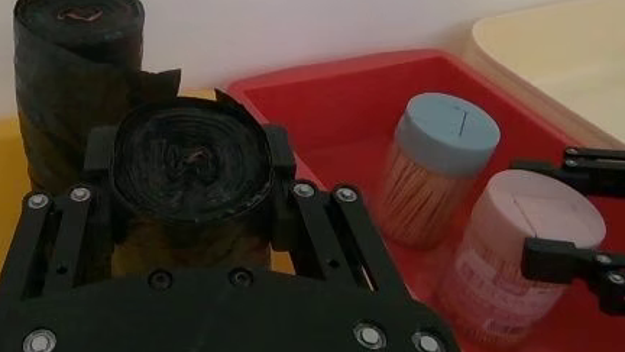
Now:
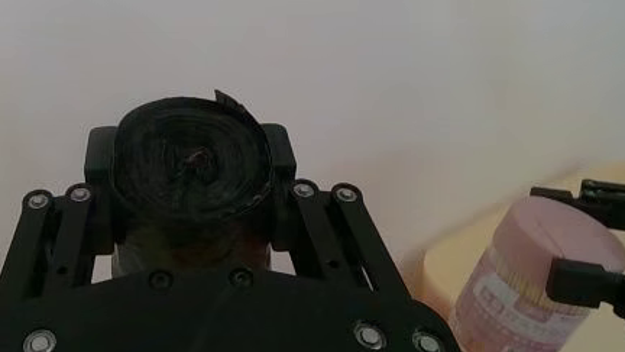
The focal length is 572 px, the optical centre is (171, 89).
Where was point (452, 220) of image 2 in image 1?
[511, 1]
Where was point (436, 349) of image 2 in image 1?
on the gripper
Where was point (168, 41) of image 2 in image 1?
out of view
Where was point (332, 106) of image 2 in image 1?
out of view
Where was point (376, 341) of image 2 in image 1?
on the gripper
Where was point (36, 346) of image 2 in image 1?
on the gripper
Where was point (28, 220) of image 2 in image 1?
on the gripper
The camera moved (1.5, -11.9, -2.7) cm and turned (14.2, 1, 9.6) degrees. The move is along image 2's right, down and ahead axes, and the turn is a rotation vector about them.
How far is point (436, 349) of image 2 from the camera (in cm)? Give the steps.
In image 1: it moves with the camera, so can't triangulate
Depth: about 9.8 cm
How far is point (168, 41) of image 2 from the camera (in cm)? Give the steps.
In image 1: out of view, so can't triangulate
Depth: about 30.5 cm
